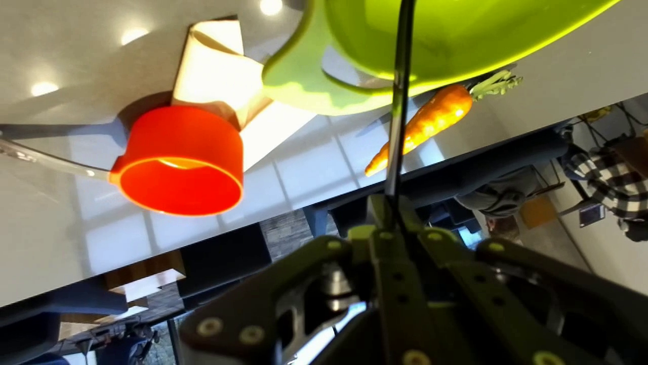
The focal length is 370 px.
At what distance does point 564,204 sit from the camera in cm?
437.9

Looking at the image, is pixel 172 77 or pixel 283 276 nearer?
pixel 283 276

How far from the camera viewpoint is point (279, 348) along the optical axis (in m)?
0.089

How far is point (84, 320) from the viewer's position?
320.7 cm

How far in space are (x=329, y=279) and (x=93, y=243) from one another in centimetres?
43.7

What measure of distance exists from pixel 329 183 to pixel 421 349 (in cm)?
49.5

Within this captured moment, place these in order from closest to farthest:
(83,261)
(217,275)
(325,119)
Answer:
(325,119) → (83,261) → (217,275)

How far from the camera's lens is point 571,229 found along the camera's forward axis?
14.628 ft

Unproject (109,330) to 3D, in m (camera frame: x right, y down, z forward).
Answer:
(-3.254, 2.239, 5.633)

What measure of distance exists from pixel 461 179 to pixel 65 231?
1995 mm

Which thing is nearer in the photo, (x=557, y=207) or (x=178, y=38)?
(x=178, y=38)

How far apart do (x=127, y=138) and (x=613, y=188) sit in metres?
3.900

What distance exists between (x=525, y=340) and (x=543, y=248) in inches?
203.59

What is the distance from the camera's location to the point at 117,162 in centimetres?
25.1

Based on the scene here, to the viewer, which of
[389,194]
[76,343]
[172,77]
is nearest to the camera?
[389,194]

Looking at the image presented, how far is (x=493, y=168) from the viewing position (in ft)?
6.923

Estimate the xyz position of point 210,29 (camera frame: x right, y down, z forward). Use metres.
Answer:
(-0.067, -0.090, 0.218)

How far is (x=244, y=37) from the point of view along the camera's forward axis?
0.237 meters

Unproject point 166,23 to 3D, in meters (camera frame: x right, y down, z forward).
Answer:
(-0.088, -0.088, 0.207)

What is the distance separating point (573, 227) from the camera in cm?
442.0

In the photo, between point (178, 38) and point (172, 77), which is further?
point (172, 77)

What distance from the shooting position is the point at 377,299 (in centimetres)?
8.9

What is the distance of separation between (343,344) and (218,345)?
27 mm
